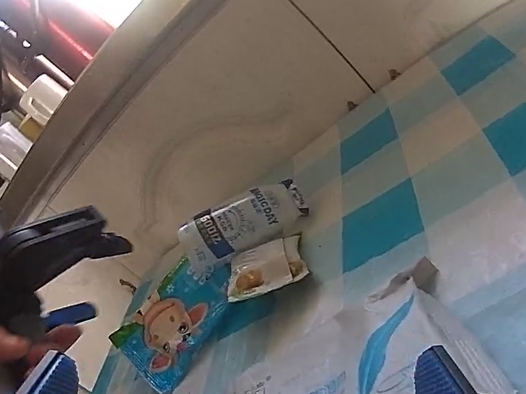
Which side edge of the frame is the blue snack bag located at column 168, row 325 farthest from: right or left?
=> right
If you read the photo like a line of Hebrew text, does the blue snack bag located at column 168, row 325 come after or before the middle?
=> after
